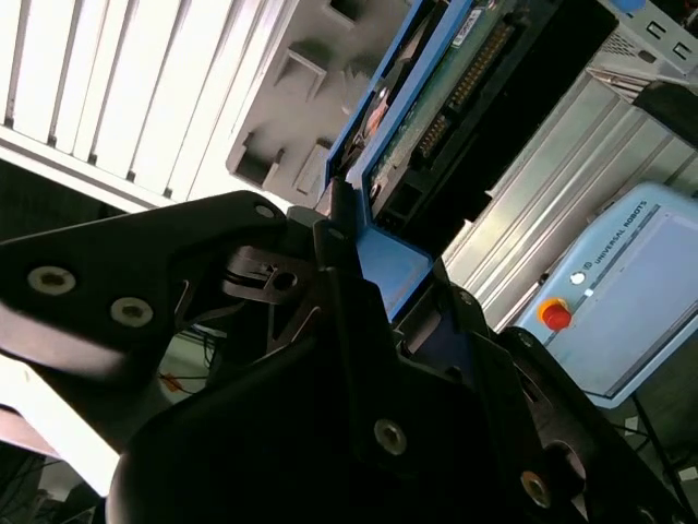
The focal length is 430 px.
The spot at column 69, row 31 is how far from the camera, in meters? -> 0.380
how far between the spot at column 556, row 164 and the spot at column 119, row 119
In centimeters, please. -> 44.8
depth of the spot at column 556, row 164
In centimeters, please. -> 45.4
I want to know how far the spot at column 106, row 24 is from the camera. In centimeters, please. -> 37.8
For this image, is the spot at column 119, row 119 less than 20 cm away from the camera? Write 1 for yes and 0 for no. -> 0
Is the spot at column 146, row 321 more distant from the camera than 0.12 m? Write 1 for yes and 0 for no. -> 0
